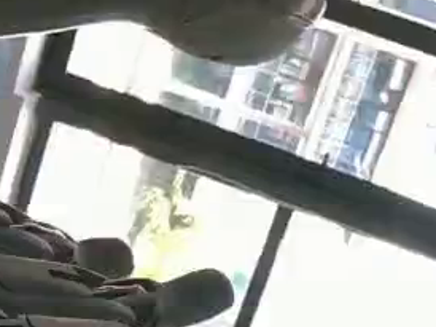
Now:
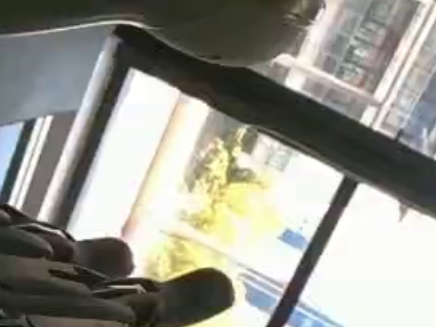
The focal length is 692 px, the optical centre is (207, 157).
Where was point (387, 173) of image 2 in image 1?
[324, 200]
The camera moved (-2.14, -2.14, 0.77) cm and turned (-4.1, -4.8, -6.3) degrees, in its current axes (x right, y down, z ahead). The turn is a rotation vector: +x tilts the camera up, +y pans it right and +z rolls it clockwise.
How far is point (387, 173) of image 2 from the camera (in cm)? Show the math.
Same point in image 1: (324, 200)
Lens distortion: small
Without the rotation = (324, 200) rotated by (4.1, 4.8, 6.3) degrees = (381, 167)
Shift in x = 381 − 387 = -6 px, too small to triangulate
Depth by eye ≈ 204.8 cm
